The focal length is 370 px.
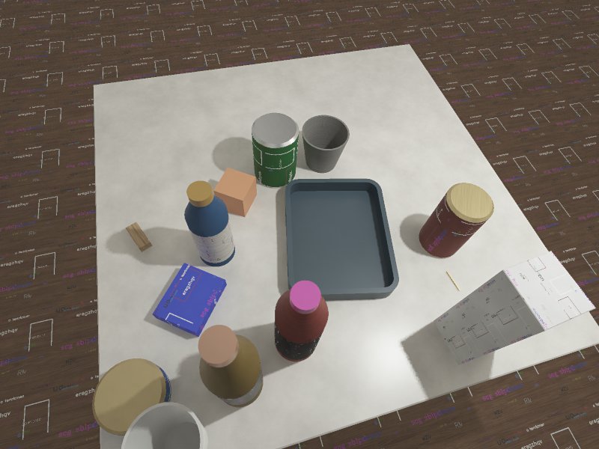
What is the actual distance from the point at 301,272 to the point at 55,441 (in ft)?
3.165

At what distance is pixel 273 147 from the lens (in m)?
0.558

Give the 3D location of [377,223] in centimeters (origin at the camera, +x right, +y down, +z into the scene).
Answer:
(13.2, -0.2, 62.3)

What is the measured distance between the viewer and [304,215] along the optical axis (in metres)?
0.622

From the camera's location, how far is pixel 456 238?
1.768ft

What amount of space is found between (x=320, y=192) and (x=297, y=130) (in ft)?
0.400

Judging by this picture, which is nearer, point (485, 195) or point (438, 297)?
point (485, 195)

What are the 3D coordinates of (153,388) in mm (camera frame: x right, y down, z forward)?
(-178, 198, 449)

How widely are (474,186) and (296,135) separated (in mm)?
270

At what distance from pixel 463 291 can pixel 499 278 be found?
0.195 meters

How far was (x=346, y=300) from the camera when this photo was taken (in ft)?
1.822

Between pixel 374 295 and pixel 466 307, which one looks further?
pixel 374 295

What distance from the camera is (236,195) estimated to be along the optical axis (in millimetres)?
578

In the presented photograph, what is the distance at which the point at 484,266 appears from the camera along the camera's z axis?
598 millimetres

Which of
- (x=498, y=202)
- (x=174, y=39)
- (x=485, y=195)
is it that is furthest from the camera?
(x=174, y=39)

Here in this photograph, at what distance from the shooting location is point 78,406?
1.064 metres

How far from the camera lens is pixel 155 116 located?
0.719 m
